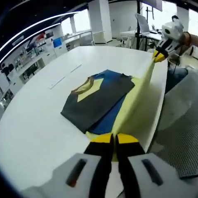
Check whether pixel 64,134 lies at a greater depth than the T-shirt located at 101,101. Answer: No
Camera distance of pixel 69,102? No need to be exact. Answer: Approx. 38 centimetres
Is pixel 131,28 located more distant from the camera compared to pixel 181,61? Answer: Yes
does pixel 124,34 sit further than 400 centimetres away from the lens Answer: No
For this image, determine the depth of pixel 96,150. No need to be exact. Answer: Approx. 8 centimetres
Depth reading at pixel 176,94? No need to be exact. Answer: Approx. 22 centimetres
